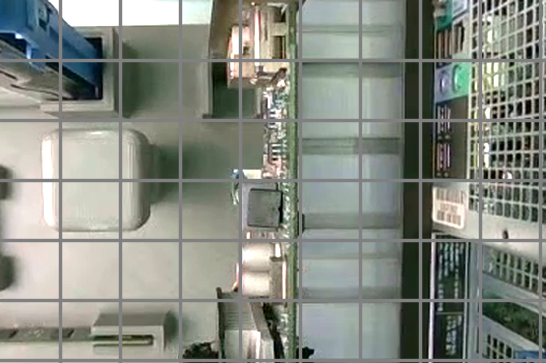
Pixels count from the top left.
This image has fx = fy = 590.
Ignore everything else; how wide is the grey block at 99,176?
Somewhere near 29 millimeters.

